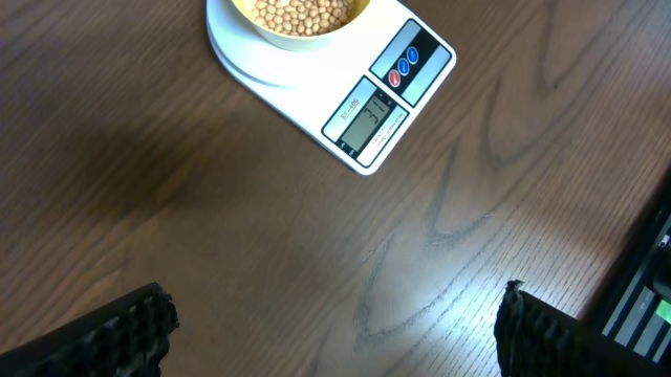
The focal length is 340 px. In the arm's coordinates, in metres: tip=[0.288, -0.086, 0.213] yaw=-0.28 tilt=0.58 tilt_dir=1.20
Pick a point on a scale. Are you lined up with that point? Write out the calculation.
Scale: pixel (352, 89)
Spot straight below the gripper: (324, 255)
Error right in the image ≈ 0.024 m
Error up in the image ≈ 0.149 m
Image right, in the arm's axes = (cos(yaw), sin(yaw)) = (cos(-0.28), sin(-0.28)) = (0.961, -0.276)
Image up, in the arm's axes = (-sin(yaw), cos(yaw)) = (0.276, 0.961)
Move = error right × image right + error up × image up = 0.024 × (0.961, -0.276) + 0.149 × (0.276, 0.961) = (0.064, 0.137) m
New position = tip + move = (0.288, -0.086) + (0.064, 0.137) = (0.352, 0.051) m
Distance to move = √(0.064² + 0.137²) = 0.151 m
Lined up (within 0.02 m)? 0.151 ≥ 0.02, so no
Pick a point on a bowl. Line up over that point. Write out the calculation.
Bowl: pixel (289, 42)
Spot straight below the gripper: (324, 255)
Error right in the image ≈ -0.029 m
Error up in the image ≈ 0.165 m
Image right, in the arm's axes = (cos(yaw), sin(yaw)) = (cos(-0.28), sin(-0.28)) = (0.961, -0.276)
Image up, in the arm's axes = (-sin(yaw), cos(yaw)) = (0.276, 0.961)
Move = error right × image right + error up × image up = -0.029 × (0.961, -0.276) + 0.165 × (0.276, 0.961) = (0.018, 0.167) m
New position = tip + move = (0.288, -0.086) + (0.018, 0.167) = (0.306, 0.081) m
Distance to move = √(0.018² + 0.167²) = 0.168 m
Lined up already (within 0.02 m)? 0.168 ≥ 0.02, so no
